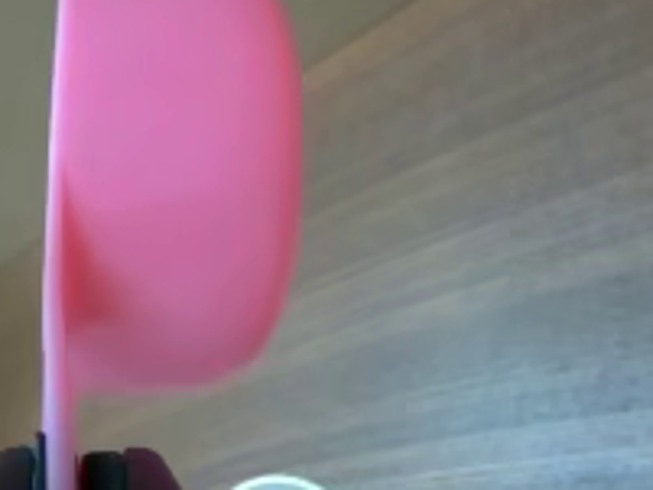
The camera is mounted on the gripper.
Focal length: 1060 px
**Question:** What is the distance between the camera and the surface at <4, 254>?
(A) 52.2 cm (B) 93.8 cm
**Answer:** B

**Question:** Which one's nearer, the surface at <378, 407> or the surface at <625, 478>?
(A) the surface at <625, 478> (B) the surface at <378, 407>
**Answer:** A

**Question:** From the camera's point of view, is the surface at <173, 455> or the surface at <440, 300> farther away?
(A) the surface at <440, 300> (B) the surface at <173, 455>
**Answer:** B

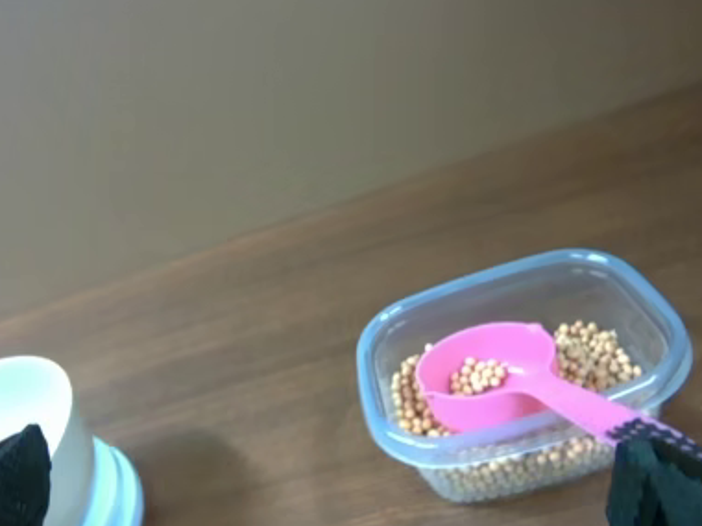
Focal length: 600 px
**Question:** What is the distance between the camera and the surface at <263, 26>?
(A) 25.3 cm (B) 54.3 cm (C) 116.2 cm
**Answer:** B

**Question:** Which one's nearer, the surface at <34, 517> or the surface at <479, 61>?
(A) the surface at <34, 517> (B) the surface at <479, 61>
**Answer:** A

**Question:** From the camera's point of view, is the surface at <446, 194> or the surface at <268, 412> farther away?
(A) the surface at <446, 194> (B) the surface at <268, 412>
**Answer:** A

